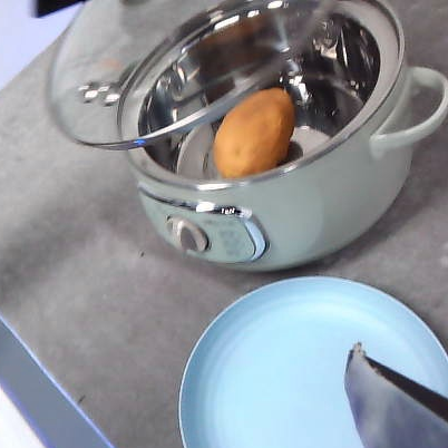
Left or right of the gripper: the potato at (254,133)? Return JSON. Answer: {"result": "right"}
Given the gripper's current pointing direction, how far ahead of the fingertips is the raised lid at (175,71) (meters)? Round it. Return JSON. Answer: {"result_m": 0.41}
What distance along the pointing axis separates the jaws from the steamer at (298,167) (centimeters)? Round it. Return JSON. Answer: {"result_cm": 23}
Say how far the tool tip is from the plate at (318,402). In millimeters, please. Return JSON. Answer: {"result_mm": 285}
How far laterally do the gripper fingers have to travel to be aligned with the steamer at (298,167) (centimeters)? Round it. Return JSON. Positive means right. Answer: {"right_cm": 9}
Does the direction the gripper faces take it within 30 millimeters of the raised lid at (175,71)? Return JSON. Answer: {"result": false}
